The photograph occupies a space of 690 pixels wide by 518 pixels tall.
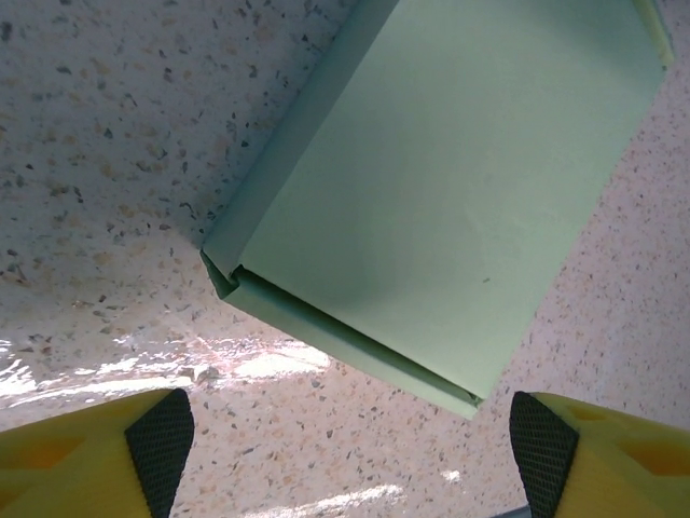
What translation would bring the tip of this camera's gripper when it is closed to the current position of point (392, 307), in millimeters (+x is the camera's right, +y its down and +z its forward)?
(12, -21, 25)

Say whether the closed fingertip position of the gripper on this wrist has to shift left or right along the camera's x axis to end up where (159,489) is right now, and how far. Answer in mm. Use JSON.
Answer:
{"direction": "left", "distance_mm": 37}

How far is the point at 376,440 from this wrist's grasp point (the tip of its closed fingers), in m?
0.100

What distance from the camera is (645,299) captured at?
266mm

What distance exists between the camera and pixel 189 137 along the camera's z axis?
121mm

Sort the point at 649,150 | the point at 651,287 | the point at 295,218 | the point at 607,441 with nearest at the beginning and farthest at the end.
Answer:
the point at 607,441 → the point at 295,218 → the point at 649,150 → the point at 651,287

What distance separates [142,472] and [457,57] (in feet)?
0.388

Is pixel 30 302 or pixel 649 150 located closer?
pixel 30 302

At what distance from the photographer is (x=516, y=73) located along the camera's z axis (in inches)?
4.75

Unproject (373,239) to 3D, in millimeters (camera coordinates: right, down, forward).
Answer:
(7, -5, 110)

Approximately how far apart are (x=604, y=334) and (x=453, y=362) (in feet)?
0.561

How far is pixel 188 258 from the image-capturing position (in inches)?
5.04

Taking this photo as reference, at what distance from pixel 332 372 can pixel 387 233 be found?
0.074 metres

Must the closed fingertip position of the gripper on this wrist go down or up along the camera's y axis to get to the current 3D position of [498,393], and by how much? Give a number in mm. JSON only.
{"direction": "down", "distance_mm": 36}

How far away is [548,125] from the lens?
0.428ft

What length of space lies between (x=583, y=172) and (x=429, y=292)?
0.072 m

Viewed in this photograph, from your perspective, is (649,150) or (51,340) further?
(649,150)

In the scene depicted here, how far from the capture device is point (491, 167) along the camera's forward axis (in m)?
0.123

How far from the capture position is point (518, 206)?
0.132 meters

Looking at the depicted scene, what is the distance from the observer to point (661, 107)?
0.229 meters

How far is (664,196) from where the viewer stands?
25.1 centimetres

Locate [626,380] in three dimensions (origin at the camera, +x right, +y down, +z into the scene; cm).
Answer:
(18.9, 8.2, 27.8)

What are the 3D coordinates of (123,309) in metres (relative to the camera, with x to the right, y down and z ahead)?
(-0.065, 0.015, 0.122)

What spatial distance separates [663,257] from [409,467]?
0.212 metres

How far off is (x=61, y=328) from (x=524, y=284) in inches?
5.59

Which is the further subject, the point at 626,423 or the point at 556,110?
the point at 556,110

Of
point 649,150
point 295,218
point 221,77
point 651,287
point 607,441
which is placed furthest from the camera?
point 651,287
